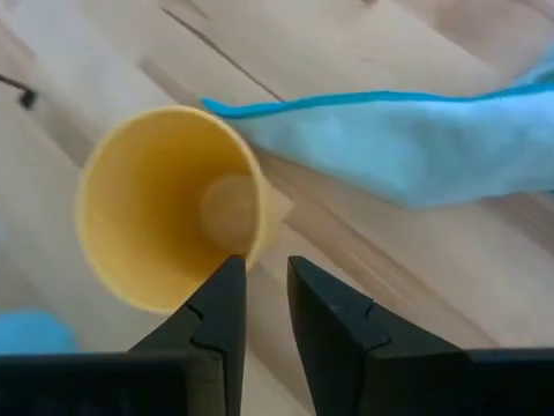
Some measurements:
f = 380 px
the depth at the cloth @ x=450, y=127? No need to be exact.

0.20 m

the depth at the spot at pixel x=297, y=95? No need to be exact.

0.25 m

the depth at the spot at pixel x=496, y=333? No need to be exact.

0.22 m

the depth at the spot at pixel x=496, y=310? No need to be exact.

0.22 m

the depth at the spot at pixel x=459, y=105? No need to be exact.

0.20 m

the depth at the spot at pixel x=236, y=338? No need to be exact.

0.07 m

